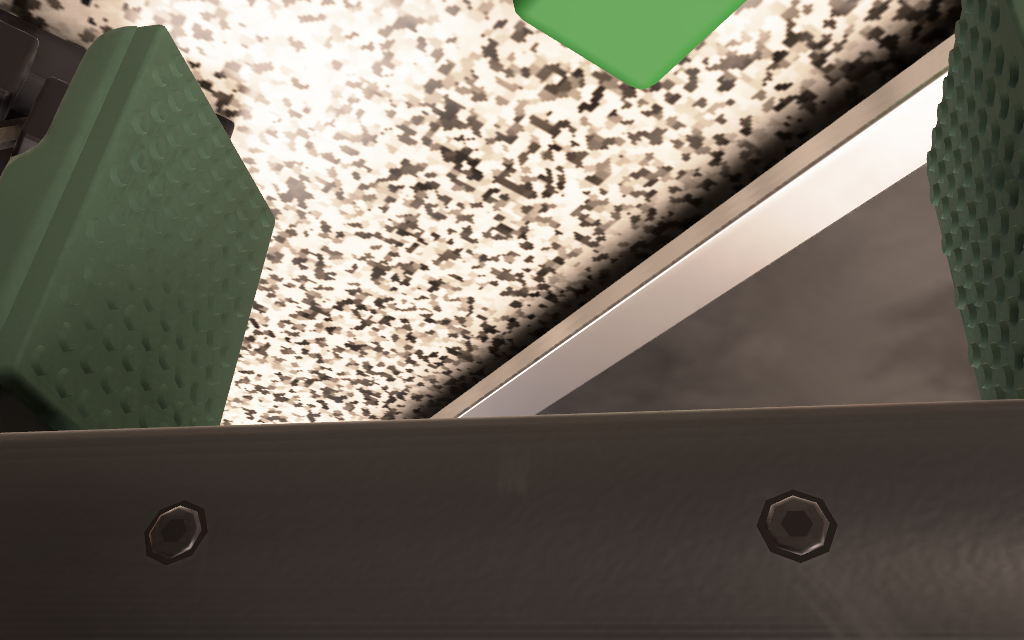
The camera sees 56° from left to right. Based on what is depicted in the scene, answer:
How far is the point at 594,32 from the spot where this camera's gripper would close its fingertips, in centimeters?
14.4

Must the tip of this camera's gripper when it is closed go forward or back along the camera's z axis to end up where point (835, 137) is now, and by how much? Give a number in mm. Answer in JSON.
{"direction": "forward", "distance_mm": 195}

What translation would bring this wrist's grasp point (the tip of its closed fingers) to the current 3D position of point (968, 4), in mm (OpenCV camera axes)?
(44, -6, -20)

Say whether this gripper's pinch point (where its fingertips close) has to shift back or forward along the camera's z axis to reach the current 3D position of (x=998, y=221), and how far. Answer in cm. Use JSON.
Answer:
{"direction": "back", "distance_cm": 2.7}

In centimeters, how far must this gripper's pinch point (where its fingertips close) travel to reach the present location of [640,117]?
23.3

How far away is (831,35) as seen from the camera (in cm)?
31.8

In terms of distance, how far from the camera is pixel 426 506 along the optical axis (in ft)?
0.22

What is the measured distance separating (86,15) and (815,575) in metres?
0.34

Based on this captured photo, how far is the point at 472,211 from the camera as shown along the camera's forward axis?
402 millimetres

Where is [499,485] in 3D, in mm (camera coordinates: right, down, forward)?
(-1, 11, 68)

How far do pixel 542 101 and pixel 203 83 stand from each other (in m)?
0.12

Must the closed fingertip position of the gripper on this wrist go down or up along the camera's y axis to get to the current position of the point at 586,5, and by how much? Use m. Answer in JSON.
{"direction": "up", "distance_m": 0.054}

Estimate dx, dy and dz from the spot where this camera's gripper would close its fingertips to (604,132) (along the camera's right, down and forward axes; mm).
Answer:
(28, -40, 233)

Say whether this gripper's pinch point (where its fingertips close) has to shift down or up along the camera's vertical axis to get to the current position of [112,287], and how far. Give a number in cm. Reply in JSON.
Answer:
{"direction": "down", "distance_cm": 2.6}

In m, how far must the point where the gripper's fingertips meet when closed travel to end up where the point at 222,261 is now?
0.05

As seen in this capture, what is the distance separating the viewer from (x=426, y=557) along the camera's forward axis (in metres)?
0.07

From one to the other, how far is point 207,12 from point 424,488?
30.0 cm

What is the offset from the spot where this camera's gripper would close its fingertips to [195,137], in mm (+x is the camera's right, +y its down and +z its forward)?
(-48, 5, 0)

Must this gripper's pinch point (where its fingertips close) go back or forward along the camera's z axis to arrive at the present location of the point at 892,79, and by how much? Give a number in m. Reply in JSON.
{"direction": "forward", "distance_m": 0.183}

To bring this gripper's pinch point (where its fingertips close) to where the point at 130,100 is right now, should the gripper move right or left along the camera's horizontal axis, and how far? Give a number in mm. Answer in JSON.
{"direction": "left", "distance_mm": 51}
